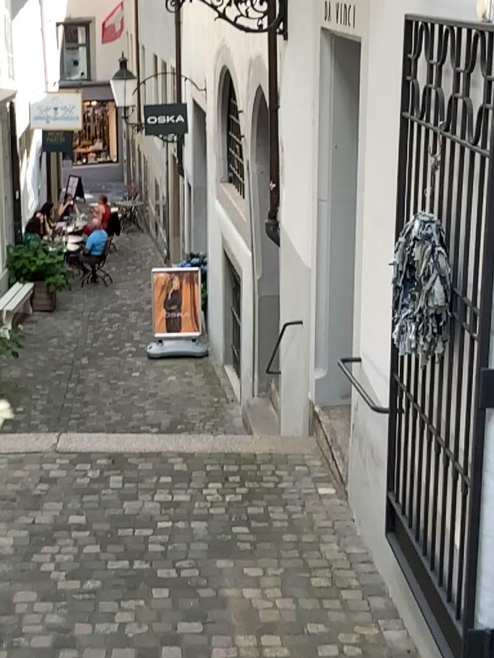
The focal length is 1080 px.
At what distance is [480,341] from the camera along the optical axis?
3.21m

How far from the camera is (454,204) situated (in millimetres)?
3425

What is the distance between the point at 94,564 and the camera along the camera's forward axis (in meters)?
4.97

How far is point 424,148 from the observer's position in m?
3.77

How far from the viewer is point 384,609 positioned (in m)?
4.56

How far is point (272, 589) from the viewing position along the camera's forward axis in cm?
476

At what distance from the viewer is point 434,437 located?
12.6ft

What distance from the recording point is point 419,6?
390cm
